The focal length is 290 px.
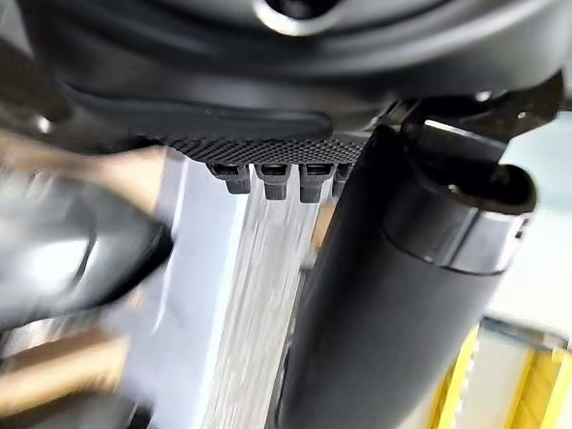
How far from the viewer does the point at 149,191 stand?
30.7 centimetres

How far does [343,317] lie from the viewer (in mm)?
60

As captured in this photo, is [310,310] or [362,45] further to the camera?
[310,310]

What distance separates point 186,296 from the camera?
371mm

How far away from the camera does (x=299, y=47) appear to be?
4.4 cm

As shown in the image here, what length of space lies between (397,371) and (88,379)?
0.307 meters

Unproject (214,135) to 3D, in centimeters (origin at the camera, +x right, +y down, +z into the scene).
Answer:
(-1.5, -1.7, 6.4)

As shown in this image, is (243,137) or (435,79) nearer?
(435,79)

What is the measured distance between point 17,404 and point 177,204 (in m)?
0.227

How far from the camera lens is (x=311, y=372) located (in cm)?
6.8

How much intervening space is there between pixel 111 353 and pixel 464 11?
13.92 inches

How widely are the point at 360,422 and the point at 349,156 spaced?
0.077 meters

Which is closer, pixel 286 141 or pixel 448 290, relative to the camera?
pixel 448 290

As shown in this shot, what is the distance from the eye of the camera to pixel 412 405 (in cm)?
6.5

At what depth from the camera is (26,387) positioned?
0.727 feet

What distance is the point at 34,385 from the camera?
226 millimetres

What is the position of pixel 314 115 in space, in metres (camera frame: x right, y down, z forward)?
(0.005, -0.018, 0.055)

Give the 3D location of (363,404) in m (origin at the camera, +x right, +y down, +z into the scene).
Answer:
(0.018, 0.044, 0.066)

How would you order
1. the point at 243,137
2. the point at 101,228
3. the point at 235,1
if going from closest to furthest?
1. the point at 235,1
2. the point at 243,137
3. the point at 101,228

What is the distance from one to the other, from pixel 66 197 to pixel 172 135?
0.748 feet

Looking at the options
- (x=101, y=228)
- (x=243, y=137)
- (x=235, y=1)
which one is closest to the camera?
(x=235, y=1)

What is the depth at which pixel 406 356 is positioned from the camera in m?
0.058

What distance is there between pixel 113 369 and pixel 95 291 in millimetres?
82
